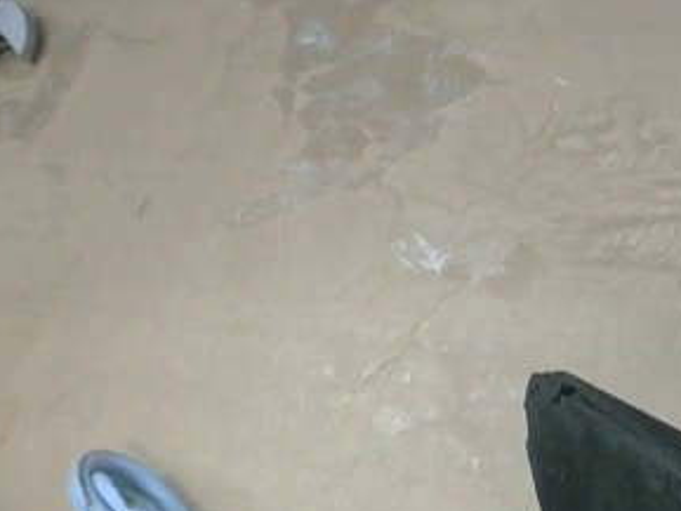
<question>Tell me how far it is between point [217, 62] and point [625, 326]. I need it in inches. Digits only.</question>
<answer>9.2</answer>
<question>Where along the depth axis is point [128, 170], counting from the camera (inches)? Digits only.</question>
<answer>18.4</answer>
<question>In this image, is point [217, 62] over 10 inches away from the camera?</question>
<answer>Yes</answer>
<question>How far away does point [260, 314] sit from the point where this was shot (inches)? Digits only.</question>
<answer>15.6</answer>
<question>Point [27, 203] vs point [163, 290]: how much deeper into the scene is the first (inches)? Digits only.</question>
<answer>2.6</answer>
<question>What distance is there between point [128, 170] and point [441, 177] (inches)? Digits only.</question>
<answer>6.2</answer>
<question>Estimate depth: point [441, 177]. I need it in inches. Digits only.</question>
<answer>15.4</answer>
